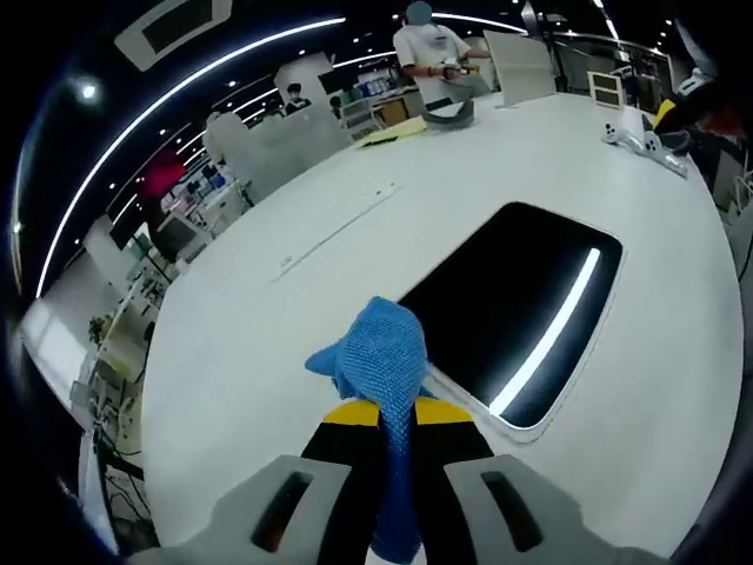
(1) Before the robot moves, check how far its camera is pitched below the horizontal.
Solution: About 40°.
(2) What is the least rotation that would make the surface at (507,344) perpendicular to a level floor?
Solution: About 89°.
